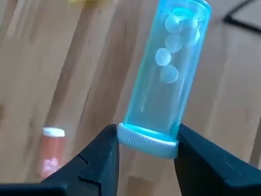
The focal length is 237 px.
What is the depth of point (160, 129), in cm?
9.8
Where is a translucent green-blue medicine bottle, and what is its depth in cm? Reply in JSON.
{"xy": [168, 71], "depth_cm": 10.5}
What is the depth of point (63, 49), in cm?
32.8
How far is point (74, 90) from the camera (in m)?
0.327
